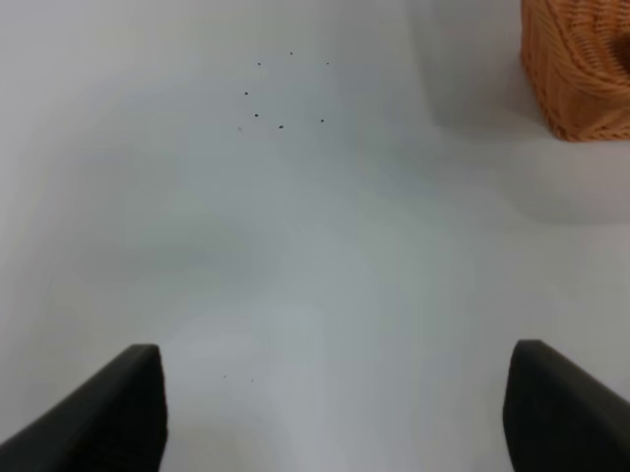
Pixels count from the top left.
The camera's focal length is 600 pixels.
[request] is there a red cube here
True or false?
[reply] False.
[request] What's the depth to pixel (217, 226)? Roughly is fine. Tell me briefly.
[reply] It's roughly 0.43 metres from the lens.
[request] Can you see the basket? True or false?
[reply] True.
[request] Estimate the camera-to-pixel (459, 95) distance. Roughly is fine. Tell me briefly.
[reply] Around 0.51 metres.
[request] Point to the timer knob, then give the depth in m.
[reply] I can't see the timer knob here.
